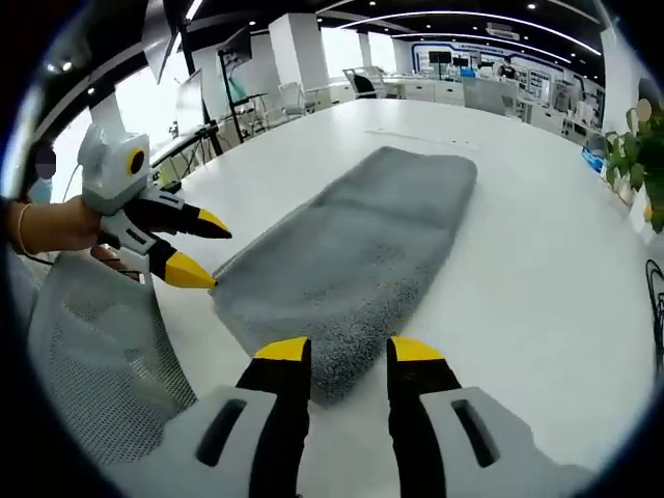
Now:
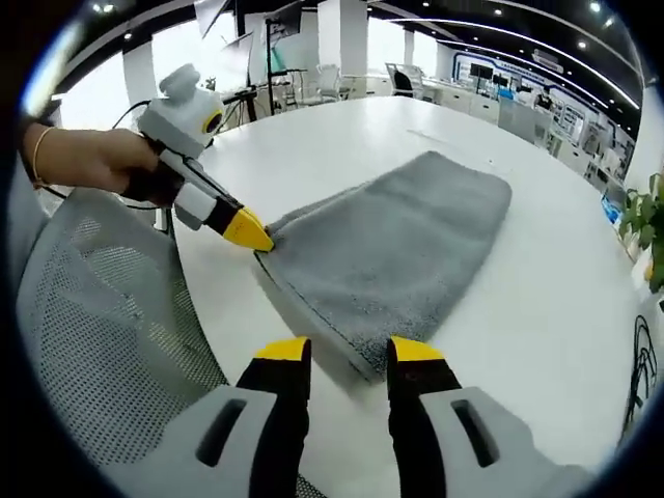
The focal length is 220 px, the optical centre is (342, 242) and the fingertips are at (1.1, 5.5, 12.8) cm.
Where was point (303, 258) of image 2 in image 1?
[249, 289]
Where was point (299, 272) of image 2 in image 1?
[246, 303]
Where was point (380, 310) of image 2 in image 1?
[334, 325]
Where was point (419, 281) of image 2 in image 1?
[376, 285]
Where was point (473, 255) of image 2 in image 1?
[438, 243]
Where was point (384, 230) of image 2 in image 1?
[330, 242]
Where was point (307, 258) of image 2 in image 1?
[254, 287]
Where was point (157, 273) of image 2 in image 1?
[140, 322]
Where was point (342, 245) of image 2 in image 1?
[288, 267]
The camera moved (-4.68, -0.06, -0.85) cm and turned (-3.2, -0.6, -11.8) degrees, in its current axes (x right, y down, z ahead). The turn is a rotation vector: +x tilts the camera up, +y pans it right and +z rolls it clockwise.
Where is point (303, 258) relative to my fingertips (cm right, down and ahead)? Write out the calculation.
Match in image 1: (249, 289)
Lens distortion: too large to triangulate
Estimated depth ≈ 18.7 cm
Right of the camera = (x - centre x) · depth / focal length = (303 - 342) · 18.7 / 220 = -3.3 cm
Down from the camera = (y - centre y) · depth / focal length = (258 - 242) · 18.7 / 220 = 1.4 cm
From the fingertips = (right, down, depth) - fingertips = (-3.3, 1.4, 18.7) - (1.1, 5.5, 12.8) = (-4.4, -4.1, 5.9) cm
Between the fingers? no
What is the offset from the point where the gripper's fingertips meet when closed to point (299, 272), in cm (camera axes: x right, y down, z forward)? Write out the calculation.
Match in image 1: (246, 303)
Lens distortion: too large to triangulate
Estimated depth ≈ 17.7 cm
Right of the camera = (x - centre x) · depth / focal length = (299 - 342) · 17.7 / 220 = -3.5 cm
Down from the camera = (y - centre y) · depth / focal length = (272 - 242) · 17.7 / 220 = 2.4 cm
From the fingertips = (right, down, depth) - fingertips = (-3.5, 2.4, 17.7) - (1.1, 5.5, 12.8) = (-4.6, -3.1, 4.9) cm
Between the fingers? no
